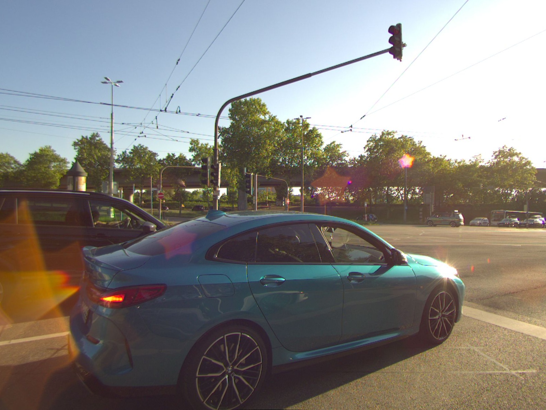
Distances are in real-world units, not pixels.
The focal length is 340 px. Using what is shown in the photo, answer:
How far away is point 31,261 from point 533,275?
1013 centimetres

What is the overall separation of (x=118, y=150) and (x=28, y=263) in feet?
248

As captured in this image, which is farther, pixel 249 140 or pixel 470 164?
pixel 470 164

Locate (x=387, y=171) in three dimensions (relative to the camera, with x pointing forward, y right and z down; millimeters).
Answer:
(78995, 26914, -7503)

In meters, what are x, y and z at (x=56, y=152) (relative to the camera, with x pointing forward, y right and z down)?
(75.49, -48.68, -11.36)

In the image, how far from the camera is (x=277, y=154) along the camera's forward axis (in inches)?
2382

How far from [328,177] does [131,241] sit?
75380 mm

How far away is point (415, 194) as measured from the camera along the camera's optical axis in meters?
67.6

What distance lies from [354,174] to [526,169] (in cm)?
4180

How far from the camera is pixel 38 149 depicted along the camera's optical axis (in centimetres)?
7331

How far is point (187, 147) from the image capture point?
177 feet

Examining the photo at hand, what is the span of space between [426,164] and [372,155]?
33.7ft

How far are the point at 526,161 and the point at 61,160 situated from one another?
108962 millimetres

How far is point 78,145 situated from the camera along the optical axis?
68281mm

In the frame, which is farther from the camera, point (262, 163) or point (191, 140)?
point (262, 163)

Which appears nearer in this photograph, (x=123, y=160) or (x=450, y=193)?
(x=450, y=193)

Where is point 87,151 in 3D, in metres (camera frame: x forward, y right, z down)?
(68.12, -37.69, -10.42)

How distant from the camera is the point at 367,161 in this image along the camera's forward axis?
74437 millimetres

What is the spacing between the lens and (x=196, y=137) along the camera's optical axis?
5282cm

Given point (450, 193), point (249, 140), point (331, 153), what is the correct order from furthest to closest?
point (331, 153) → point (450, 193) → point (249, 140)

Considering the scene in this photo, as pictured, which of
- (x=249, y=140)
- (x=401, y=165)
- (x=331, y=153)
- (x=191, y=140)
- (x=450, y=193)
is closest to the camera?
(x=249, y=140)

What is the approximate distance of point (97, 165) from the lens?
231 ft

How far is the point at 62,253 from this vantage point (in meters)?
4.64
